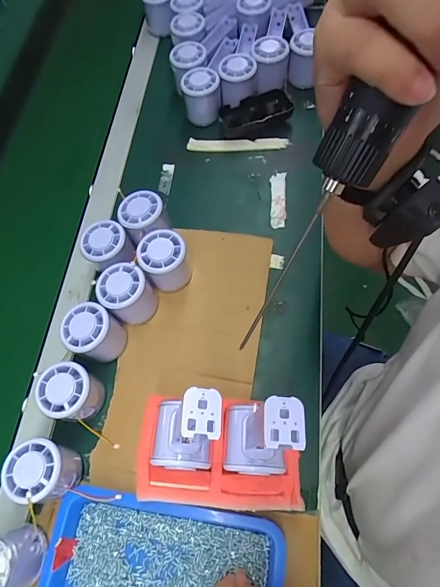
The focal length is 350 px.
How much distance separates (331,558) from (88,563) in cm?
33.5

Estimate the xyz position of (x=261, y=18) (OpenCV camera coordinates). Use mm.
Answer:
(61, -406, 554)

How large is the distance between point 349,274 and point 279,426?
31.1 cm

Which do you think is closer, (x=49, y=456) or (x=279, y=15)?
(x=49, y=456)

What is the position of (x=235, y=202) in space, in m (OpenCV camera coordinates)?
(0.020, -0.128, 0.514)

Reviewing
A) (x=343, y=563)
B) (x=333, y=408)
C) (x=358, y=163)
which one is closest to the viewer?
(x=358, y=163)

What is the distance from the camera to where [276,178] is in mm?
516

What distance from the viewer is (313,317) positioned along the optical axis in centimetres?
43.1

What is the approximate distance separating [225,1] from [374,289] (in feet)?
1.59

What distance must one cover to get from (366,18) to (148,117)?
45.8 centimetres

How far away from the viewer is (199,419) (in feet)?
0.76

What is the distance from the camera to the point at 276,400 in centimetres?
23.3

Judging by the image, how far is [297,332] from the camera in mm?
428

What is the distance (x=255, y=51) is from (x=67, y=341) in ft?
1.56

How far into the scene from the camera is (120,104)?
24.15 inches

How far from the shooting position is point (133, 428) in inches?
15.29

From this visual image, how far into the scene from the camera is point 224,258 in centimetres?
46.6

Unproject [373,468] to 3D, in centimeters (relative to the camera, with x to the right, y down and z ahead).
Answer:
(16.7, 19.1, 38.3)

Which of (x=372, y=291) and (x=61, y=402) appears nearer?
(x=61, y=402)

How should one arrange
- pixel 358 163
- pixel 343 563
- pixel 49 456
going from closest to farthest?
pixel 358 163 → pixel 49 456 → pixel 343 563

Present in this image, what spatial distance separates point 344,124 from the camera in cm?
17.5

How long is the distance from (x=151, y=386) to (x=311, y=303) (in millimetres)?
215

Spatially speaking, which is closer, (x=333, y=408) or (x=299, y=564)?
(x=299, y=564)
